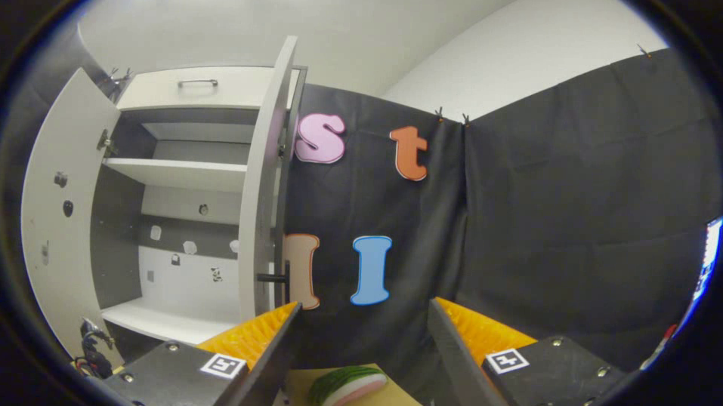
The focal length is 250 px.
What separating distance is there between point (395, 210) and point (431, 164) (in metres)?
0.296

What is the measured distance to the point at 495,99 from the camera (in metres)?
1.070

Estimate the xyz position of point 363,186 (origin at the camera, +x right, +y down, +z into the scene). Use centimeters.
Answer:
(0.9, -6.9, 90.7)

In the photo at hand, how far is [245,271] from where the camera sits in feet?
0.681

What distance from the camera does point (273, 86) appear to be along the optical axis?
25.4cm

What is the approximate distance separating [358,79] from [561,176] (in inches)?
87.18

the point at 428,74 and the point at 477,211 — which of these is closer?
the point at 477,211

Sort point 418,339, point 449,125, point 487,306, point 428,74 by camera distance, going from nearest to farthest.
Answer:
point 487,306, point 418,339, point 449,125, point 428,74

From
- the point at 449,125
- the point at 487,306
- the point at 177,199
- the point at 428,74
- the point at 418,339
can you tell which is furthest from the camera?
the point at 428,74

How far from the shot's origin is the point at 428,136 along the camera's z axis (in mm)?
1054

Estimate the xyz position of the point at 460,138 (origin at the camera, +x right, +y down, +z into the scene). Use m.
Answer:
(0.495, -0.367, 1.102)

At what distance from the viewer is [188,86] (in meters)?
0.412

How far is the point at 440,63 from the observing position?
157.0 centimetres

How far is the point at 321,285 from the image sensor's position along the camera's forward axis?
0.806 meters

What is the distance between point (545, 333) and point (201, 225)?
4.030ft

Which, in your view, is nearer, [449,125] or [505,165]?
[505,165]

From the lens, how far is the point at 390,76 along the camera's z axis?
215.1 centimetres

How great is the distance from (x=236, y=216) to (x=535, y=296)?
3.481ft

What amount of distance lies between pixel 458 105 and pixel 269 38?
1.701 metres

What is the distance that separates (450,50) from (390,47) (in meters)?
0.537

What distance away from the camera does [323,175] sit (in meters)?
0.859

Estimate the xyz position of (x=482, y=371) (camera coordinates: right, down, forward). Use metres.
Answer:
(0.046, 0.074, 0.063)

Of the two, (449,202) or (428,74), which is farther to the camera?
(428,74)
